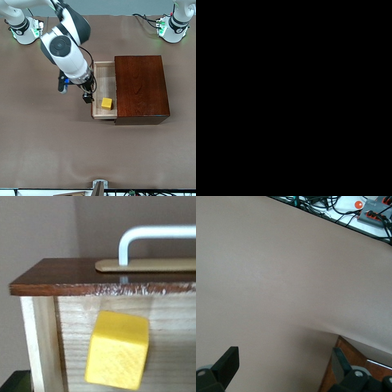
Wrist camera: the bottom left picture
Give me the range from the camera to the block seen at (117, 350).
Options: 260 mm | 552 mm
260 mm

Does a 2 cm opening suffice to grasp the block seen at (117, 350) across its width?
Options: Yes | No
No

